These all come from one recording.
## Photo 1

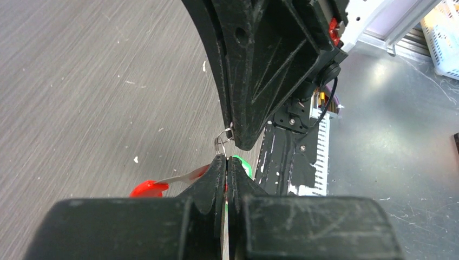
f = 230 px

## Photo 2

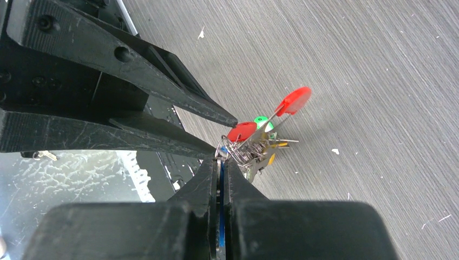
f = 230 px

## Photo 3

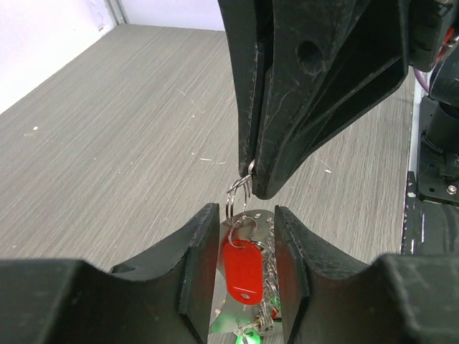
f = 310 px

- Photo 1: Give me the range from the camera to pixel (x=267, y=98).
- Its depth is about 15.4 centimeters.
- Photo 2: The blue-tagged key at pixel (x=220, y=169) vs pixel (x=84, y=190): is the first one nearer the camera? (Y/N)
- Y.
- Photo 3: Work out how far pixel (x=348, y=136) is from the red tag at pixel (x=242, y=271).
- Around 33.3 centimeters, point to point.
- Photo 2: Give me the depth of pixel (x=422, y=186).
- Its depth is about 30.5 centimeters.
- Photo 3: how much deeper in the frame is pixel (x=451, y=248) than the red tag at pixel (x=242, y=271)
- Something like 14.0 centimeters.
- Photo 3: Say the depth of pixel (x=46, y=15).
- 67.3 centimeters from the camera.
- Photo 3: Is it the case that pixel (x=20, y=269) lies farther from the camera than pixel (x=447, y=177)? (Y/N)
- N.
